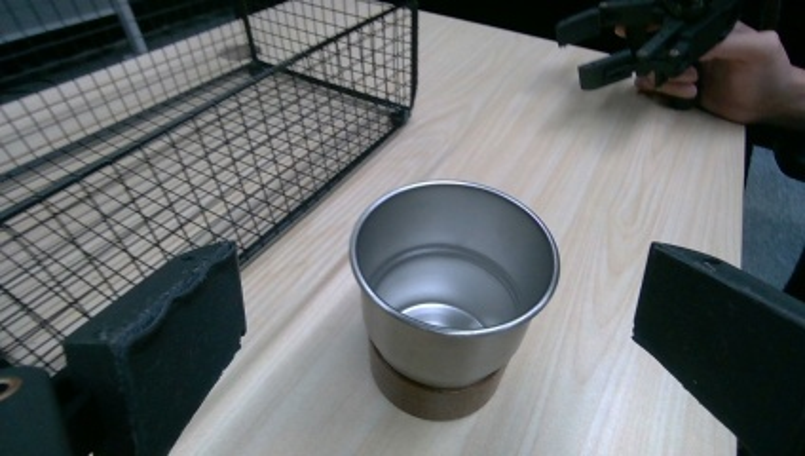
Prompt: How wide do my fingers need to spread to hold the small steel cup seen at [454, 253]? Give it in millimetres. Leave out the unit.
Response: 74

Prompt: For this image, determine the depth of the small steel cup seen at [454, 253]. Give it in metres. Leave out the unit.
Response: 0.21

